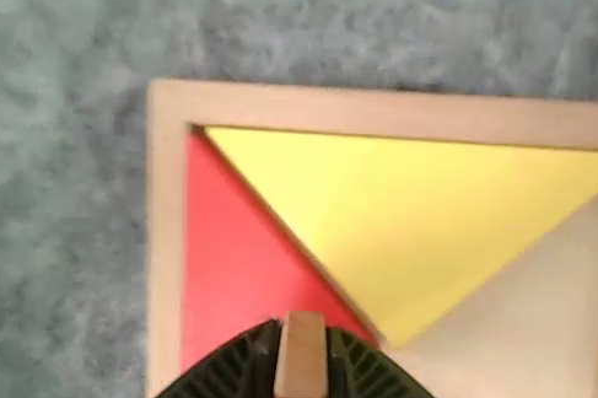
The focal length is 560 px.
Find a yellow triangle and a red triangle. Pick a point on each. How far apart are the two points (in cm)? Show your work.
Yellow triangle: at (408, 221), depth ≈ 12.8 cm
Red triangle: at (249, 277), depth ≈ 13.5 cm
Gap in the image plane ≈ 4.0 cm
Depth gap = 13.5 - 12.8 = 0.7 cm
Straight-line distance = √(gap in the image plane² + depth gap²) = √(4.0² + 0.7²) = 4.1 cm
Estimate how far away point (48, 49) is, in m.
0.142
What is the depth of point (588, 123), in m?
0.120
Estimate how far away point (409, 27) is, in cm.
12.9
